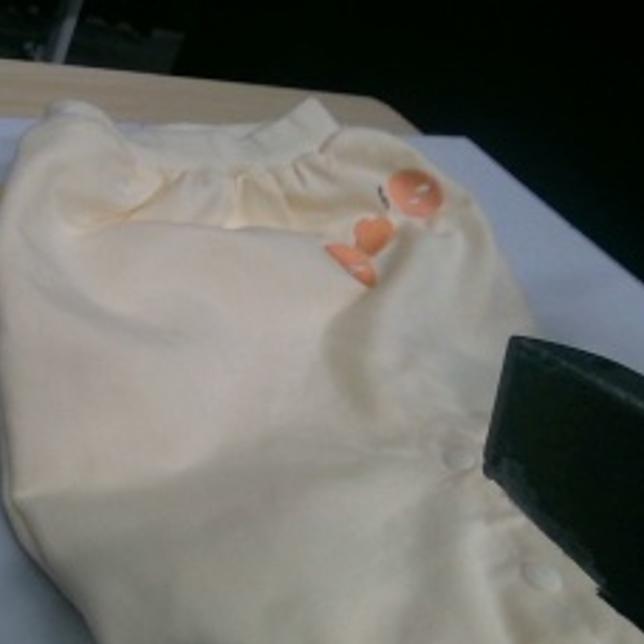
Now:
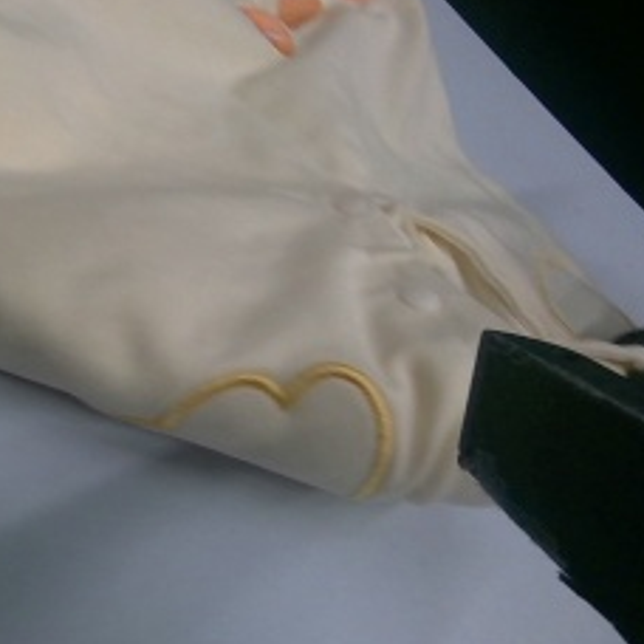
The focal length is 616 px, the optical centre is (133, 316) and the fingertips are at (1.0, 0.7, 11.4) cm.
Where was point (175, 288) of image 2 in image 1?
[340, 608]
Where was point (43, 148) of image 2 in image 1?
[197, 442]
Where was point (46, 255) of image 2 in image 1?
[237, 587]
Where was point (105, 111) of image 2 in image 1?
[234, 389]
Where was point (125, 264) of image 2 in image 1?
[299, 592]
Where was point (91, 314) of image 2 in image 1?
out of view
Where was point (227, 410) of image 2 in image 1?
out of view
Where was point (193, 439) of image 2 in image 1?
out of view
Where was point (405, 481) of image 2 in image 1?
out of view
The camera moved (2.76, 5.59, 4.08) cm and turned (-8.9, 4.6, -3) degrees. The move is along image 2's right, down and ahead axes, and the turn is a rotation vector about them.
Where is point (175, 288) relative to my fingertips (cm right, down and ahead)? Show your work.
In image 1: (340, 608)
Lens distortion: small
Without the rotation = (340, 608) rotated by (8.9, -4.6, 3) degrees = (264, 501)
Parallax in y = 501 - 288 = 213 px
Pixels from centre = 501 - 316 = 185 px
Depth = (focal length × move down - pixels from centre × move ahead) / parallax = (616 × 5.59 - 185 × 4.08) / 213 = (3443.44 - 754.8) / 213 = 2688.64 / 213 = 12.6 cm
Right of the camera = (x - centre x) × depth / focal length = (175 - 133) × 12.6 / 616 = 0.9 cm
Down from the camera = (y - centre y) × depth / focal length = (288 - 316) × 12.6 / 616 = -0.6 cm
Offset = (right, down, depth) - fingertips = (0.9, -0.6, 12.6) - (1.0, 0.7, 11.4) = (-0.1, -1.3, 1.2) cm
Between the fingers? no
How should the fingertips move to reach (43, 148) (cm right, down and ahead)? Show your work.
In image 1: (197, 442)
Lens distortion: small
Without the rotation = (197, 442) rotated by (8.9, -4.6, 3) degrees = (142, 346)
Parallax in y = 346 - 148 = 198 px
Pixels from centre = 346 - 316 = 30 px
Depth = (focal length × move down - pixels from centre × move ahead) / parallax = (616 × 5.59 - 30 × 4.08) / 198 = (3443.44 - 122.4) / 198 = 3321.04 / 198 = 16.8 cm
Right of the camera = (x - centre x) × depth / focal length = (43 - 133) × 16.8 / 616 = -2.5 cm
Down from the camera = (y - centre y) × depth / focal length = (148 - 316) × 16.8 / 616 = -4.6 cm
Offset = (right, down, depth) - fingertips = (-2.5, -4.6, 16.8) - (1.0, 0.7, 11.4) = (-3.5, -5.3, 5.4) cm
Between the fingers? no
